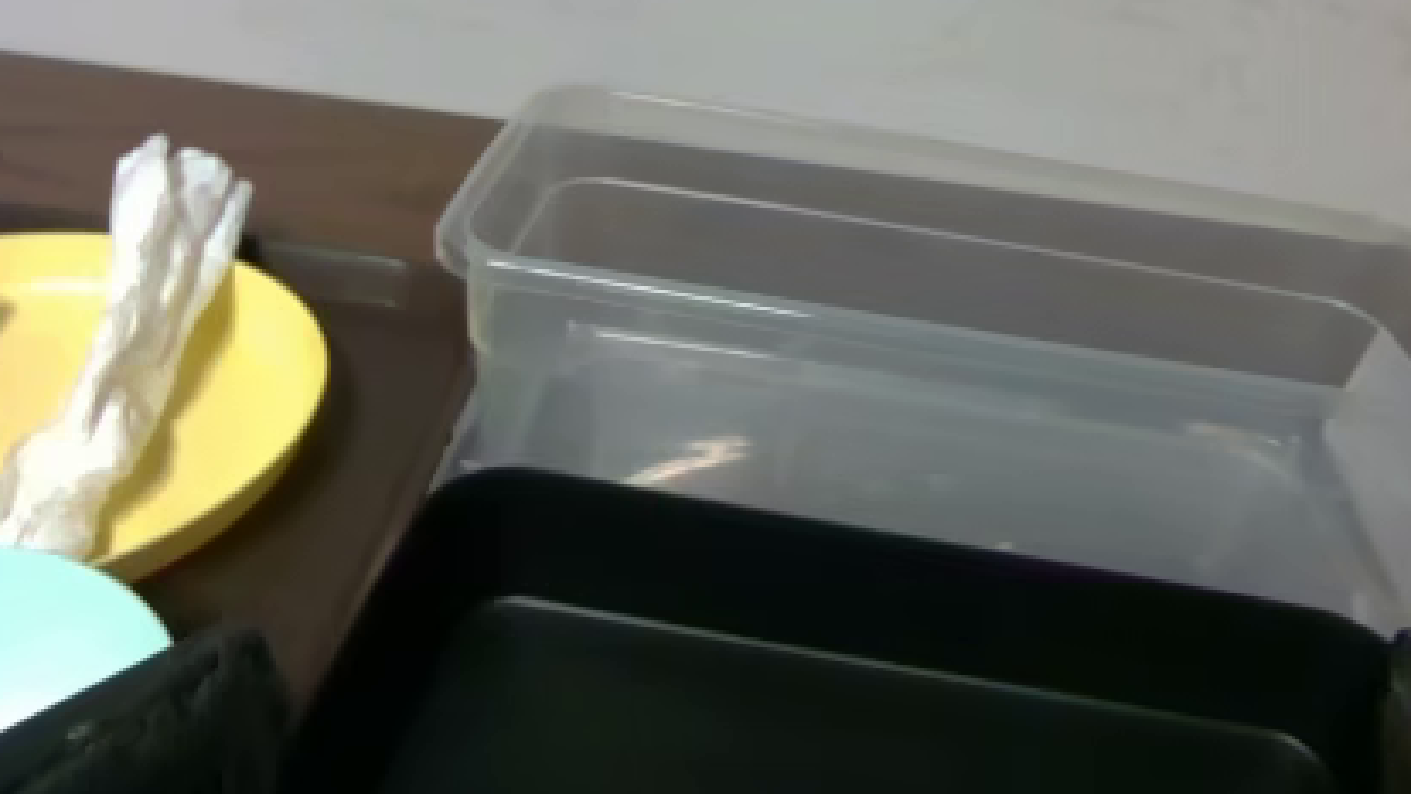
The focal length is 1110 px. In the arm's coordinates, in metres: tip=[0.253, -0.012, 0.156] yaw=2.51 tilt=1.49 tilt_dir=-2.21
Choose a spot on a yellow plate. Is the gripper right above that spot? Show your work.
Yellow plate: pixel (39, 274)
Spot straight below the gripper: below the picture
Gap right in the picture: about -0.260 m
Gap up in the picture: about 0.279 m
Picture right, in the arm's axes = (cos(yaw), sin(yaw)) = (cos(2.51), sin(2.51)) = (-0.807, 0.590)
Picture up, in the arm's axes = (-sin(yaw), cos(yaw)) = (-0.590, -0.807)
Move = gap right * picture right + gap up * picture up = -0.260 * (-0.807, 0.590) + 0.279 * (-0.590, -0.807) = (0.045, -0.379) m
New position = tip + move = (0.253, -0.012) + (0.045, -0.379) = (0.298, -0.391) m
Length of the move = sqrt(0.045^2 + (-0.379)^2) = 0.382 m
Lined up (within 0.02 m)? 0.382 >= 0.02, so no
